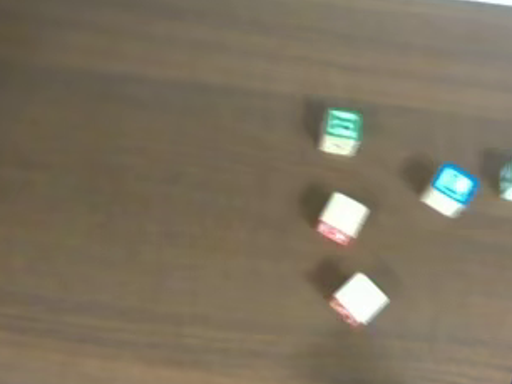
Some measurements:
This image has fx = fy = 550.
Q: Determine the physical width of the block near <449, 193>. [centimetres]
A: About 3.6 cm
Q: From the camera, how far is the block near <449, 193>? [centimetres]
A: About 48.0 cm
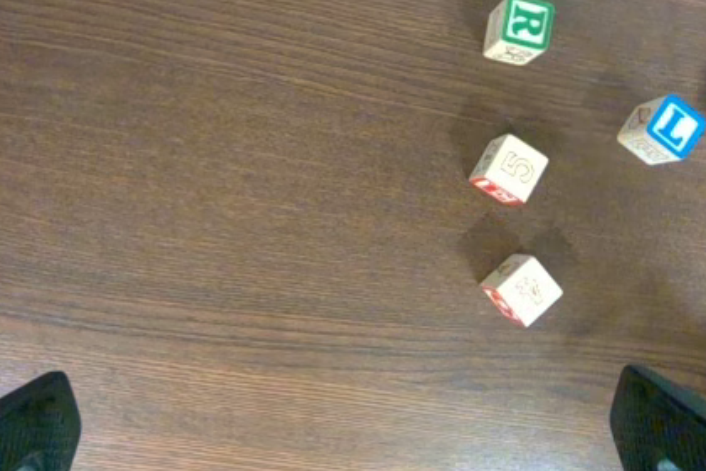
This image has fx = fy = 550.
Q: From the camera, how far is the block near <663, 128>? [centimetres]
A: About 33.3 cm
